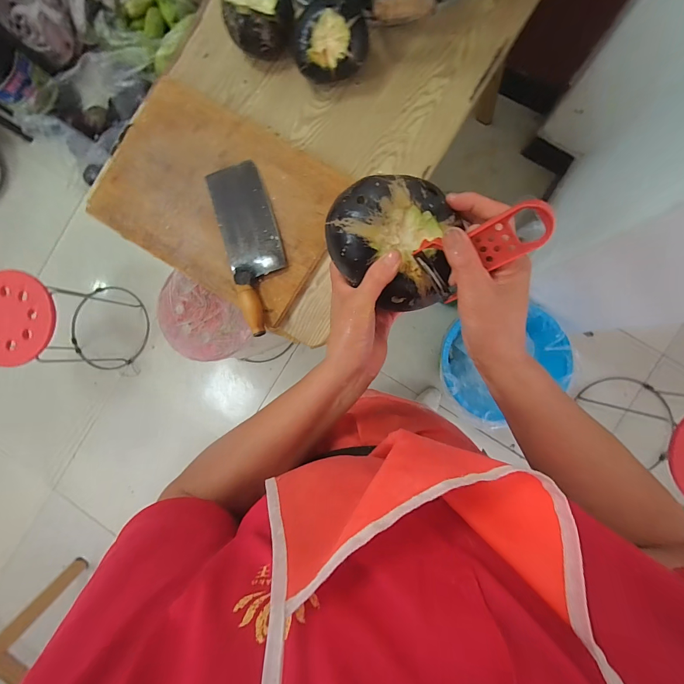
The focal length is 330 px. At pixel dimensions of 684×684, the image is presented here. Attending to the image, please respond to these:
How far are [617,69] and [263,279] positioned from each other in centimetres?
109.6

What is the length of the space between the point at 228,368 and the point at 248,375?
0.082 m

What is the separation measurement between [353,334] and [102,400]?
1613 millimetres

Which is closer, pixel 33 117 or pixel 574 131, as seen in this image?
pixel 574 131

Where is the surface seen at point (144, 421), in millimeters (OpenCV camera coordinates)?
(-880, 352, 1482)

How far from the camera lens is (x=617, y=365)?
1224 mm

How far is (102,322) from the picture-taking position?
4.866ft

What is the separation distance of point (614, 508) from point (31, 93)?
2135 millimetres

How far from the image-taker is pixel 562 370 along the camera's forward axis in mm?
965

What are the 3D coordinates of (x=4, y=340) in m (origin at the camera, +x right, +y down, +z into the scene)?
(-1.043, -0.005, 1.030)

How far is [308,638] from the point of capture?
15.1 cm

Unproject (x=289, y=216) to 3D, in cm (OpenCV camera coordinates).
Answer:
(-10.1, -23.9, 63.6)

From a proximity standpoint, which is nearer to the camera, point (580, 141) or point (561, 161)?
point (580, 141)

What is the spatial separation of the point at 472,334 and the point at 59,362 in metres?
1.747

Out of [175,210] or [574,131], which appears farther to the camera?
[574,131]

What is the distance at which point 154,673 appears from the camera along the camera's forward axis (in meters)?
0.149

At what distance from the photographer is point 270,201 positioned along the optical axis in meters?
0.639

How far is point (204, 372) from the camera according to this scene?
142.2 centimetres

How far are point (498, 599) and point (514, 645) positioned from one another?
0.75 inches

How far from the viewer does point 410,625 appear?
155 mm

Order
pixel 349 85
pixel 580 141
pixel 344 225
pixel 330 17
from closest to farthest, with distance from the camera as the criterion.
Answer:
pixel 344 225 → pixel 330 17 → pixel 349 85 → pixel 580 141

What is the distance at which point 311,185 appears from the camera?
2.071ft

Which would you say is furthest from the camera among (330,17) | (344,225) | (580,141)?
(580,141)
